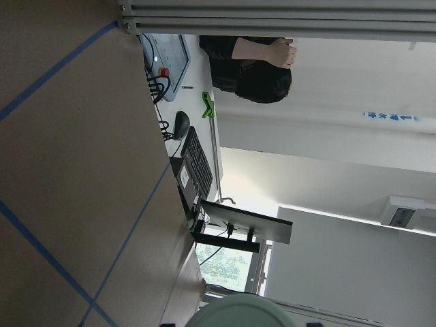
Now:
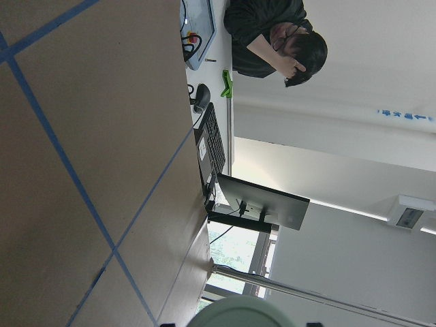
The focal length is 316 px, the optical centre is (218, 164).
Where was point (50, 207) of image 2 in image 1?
[17, 283]
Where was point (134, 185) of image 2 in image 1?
[109, 236]
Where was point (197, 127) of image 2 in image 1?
[178, 154]
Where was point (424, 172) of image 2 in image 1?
[412, 172]
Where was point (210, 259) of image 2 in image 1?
[202, 280]
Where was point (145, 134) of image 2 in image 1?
[116, 185]
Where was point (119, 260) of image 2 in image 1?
[99, 311]
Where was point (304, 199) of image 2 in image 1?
[288, 223]
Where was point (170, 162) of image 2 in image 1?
[147, 202]
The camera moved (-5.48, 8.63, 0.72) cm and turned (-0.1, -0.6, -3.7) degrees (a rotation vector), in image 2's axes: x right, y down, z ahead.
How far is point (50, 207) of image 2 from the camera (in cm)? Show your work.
Same point in image 1: (17, 283)
Lens distortion: small
Corrected for the turn = (17, 283) rotated by (0.1, 0.6, 3.7) degrees = (15, 269)
Disparity in y = 269 - 207 = 62 px
Pixels from centre = 269 - 164 = 105 px
Depth = (focal length · move down - pixels from centre · move ahead) / disparity = (316 · 8.63 - 105 · 0.72) / 62 = (2727.08 - 75.6) / 62 = 2651.48 / 62 = 42.8 cm
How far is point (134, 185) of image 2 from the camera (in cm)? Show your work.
Same point in image 1: (109, 236)
Lens distortion: small
Corrected for the turn = (109, 236) rotated by (0.1, 0.6, 3.7) degrees = (108, 228)
Disparity in y = 228 - 185 = 43 px
Pixels from centre = 228 - 164 = 64 px
Depth = (focal length · move down - pixels from centre · move ahead) / disparity = (316 · 8.63 - 64 · 0.72) / 43 = (2727.08 - 46.08) / 43 = 2681 / 43 = 62.3 cm
